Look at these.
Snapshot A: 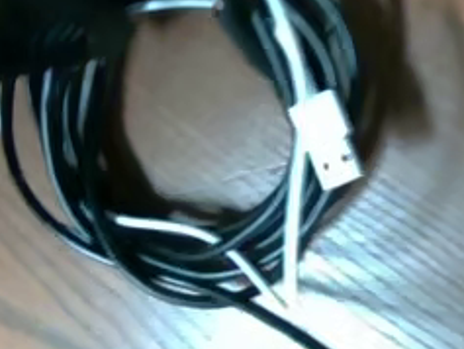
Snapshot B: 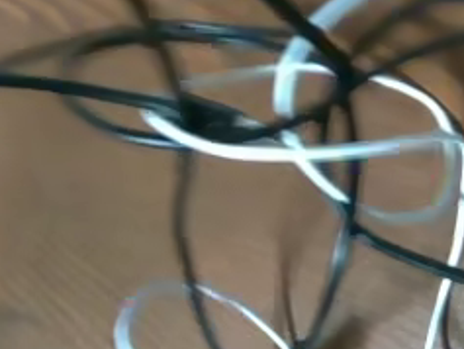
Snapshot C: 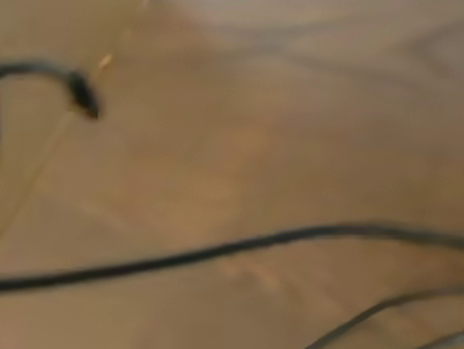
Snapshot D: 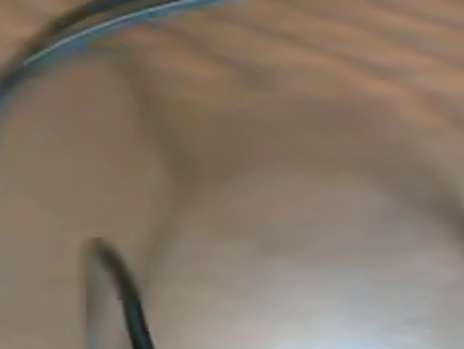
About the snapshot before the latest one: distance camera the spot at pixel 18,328 Approx. 29.7 in
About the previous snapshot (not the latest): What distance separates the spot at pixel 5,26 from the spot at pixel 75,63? Approx. 4.0 in
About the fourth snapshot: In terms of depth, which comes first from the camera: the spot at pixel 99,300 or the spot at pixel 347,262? The spot at pixel 347,262
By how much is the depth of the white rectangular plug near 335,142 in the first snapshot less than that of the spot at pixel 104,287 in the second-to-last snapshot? 20.1 in
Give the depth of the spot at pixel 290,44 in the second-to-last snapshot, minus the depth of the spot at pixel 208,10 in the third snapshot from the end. 13.6 in
